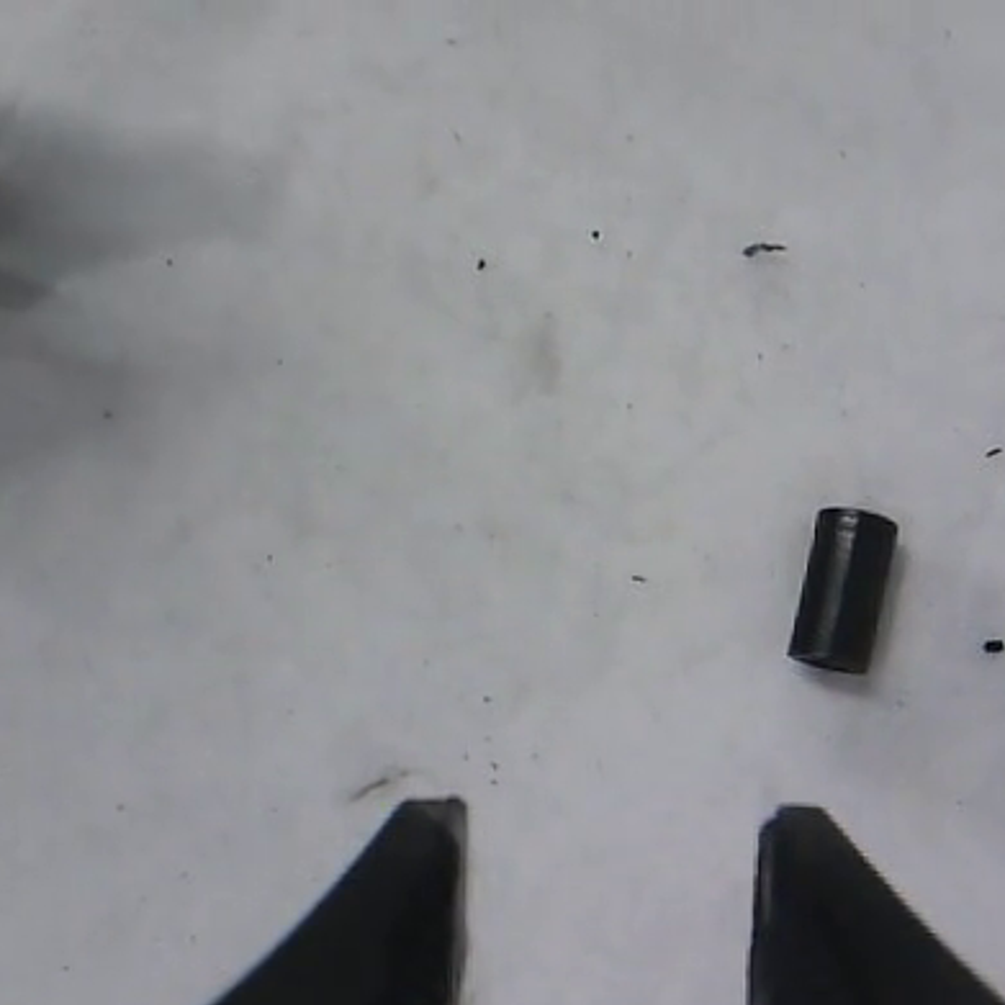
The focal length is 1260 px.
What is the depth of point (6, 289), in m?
0.340
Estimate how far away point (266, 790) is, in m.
0.301
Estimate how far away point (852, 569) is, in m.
0.276
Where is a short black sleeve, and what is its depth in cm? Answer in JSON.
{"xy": [844, 589], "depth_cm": 27.6}
